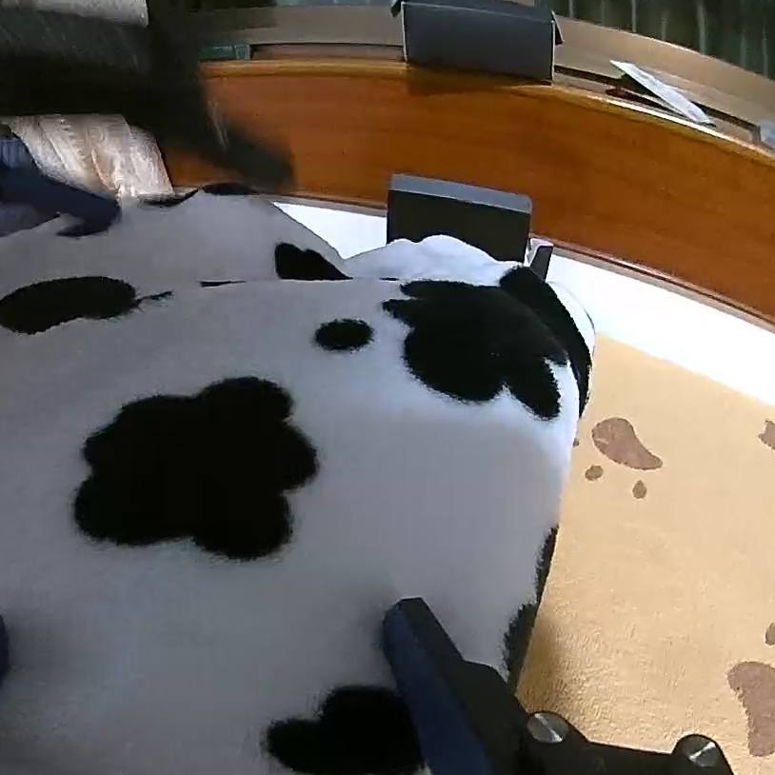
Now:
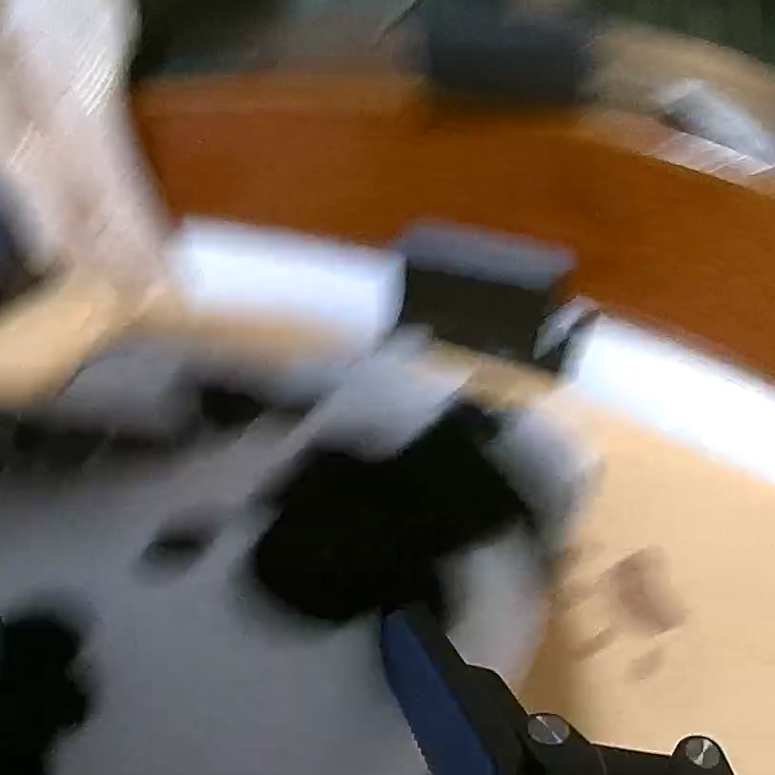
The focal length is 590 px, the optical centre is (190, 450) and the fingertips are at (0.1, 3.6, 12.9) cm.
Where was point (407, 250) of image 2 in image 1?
[393, 191]
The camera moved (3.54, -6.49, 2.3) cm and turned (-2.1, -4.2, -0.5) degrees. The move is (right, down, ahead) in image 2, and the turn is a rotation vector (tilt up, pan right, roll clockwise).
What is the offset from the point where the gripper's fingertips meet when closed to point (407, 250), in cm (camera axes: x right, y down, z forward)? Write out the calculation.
Match in image 1: (393, 191)
Lens distortion: too large to triangulate
Depth ≈ 30.3 cm
Right of the camera ≈ 12.2 cm
Down from the camera ≈ -11.3 cm
From the fingertips = (right, down, depth) − fingertips = (12.2, -11.3, 30.3) − (0.1, 3.6, 12.9) = (12.1, -14.9, 17.4) cm
Is that point where the fingertips would close? no
